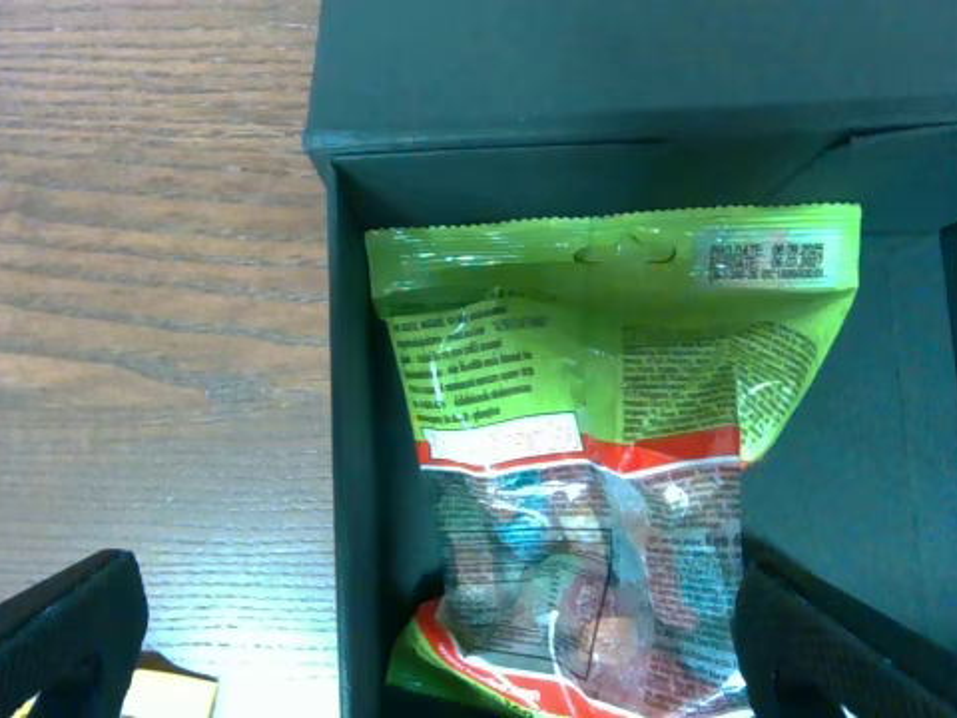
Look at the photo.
How far are the pincers' tips from the green packet? (in inches) Round it. 4
